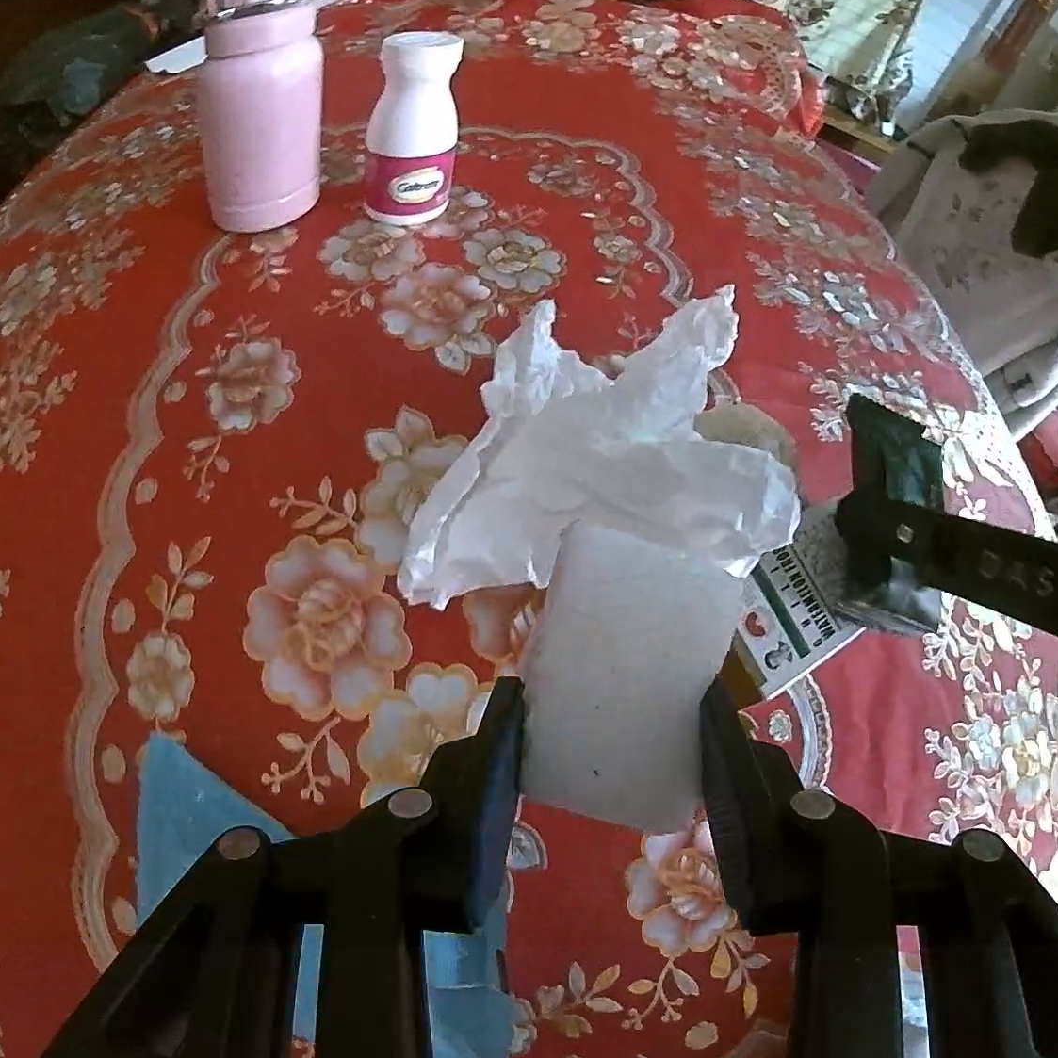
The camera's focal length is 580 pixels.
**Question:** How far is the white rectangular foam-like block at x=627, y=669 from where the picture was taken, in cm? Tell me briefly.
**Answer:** Maybe 11.1 centimeters.

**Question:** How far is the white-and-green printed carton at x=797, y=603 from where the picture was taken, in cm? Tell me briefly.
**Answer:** Maybe 19.5 centimeters.

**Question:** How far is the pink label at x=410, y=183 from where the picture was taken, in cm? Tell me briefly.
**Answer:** Maybe 24.4 centimeters.

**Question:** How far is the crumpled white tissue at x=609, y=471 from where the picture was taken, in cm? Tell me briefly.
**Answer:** Maybe 17.5 centimeters.

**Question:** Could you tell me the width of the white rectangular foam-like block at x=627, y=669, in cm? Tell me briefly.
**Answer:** Maybe 3.6 centimeters.

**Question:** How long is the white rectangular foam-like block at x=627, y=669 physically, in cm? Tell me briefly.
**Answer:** Best guess, 5.6 centimeters.

